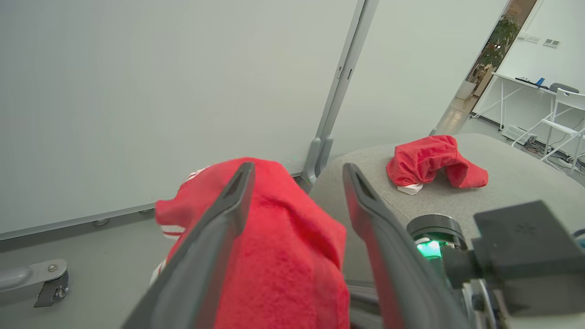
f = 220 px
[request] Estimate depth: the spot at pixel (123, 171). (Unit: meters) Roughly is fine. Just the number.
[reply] 0.50
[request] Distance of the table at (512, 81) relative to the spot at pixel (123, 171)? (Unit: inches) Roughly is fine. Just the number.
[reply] 173
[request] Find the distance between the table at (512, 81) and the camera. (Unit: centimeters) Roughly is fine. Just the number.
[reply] 297
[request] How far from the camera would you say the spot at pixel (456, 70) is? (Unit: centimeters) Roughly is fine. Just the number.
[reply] 113
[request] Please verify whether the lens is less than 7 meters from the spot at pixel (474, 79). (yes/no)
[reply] yes
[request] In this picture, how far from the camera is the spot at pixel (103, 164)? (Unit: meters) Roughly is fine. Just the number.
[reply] 0.47
